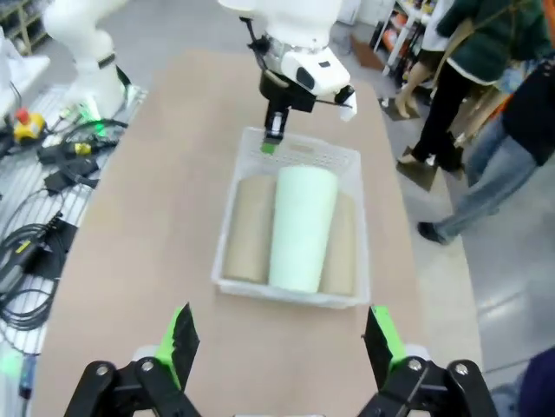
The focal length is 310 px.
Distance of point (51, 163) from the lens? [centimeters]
That's 65.4 cm.
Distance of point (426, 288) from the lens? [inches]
It's about 59.1 in away.
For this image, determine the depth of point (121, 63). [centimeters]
I'd say 204.1 cm.
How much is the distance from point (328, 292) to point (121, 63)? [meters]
My estimate is 2.457 m.
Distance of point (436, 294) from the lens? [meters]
Close to 1.497 m.
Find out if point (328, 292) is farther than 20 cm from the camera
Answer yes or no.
yes
